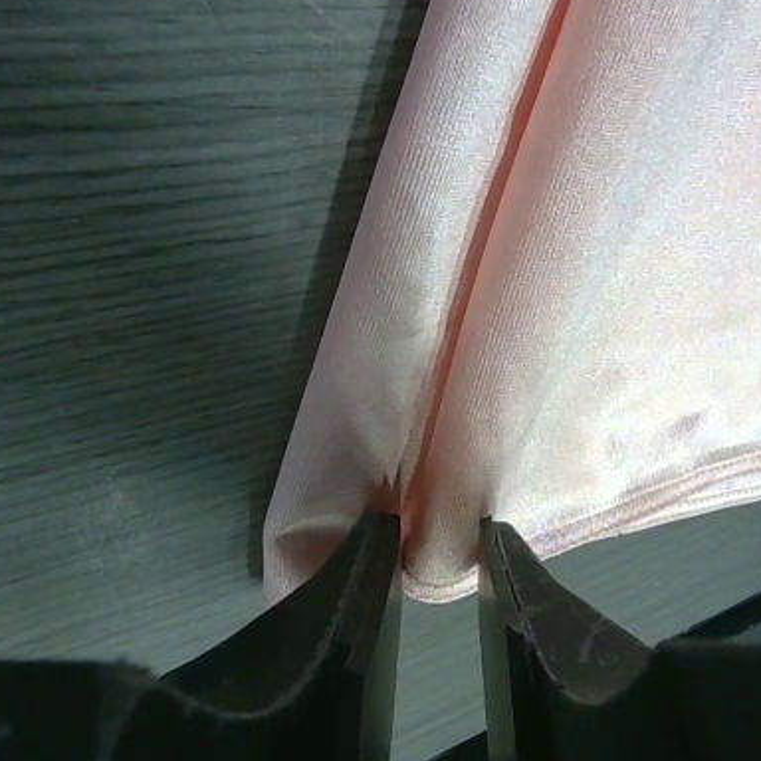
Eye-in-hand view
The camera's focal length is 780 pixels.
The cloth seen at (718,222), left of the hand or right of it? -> right
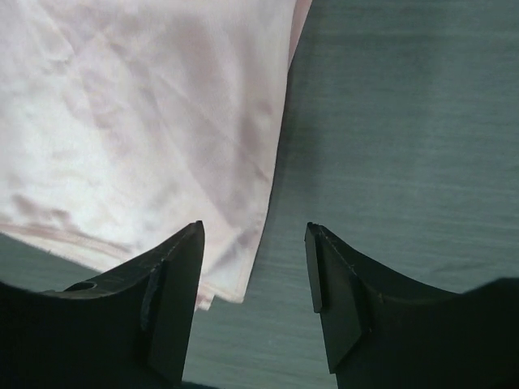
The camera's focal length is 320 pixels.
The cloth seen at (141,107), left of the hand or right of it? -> left
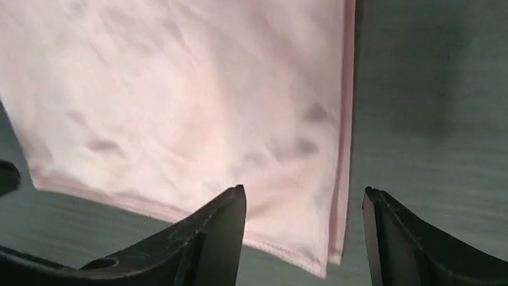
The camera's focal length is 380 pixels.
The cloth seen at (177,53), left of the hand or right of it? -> left
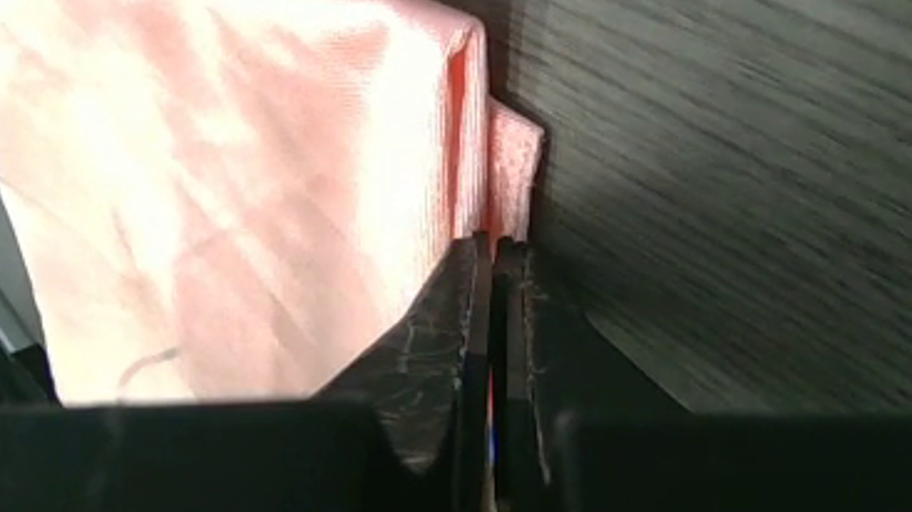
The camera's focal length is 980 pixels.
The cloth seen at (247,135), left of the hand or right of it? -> left
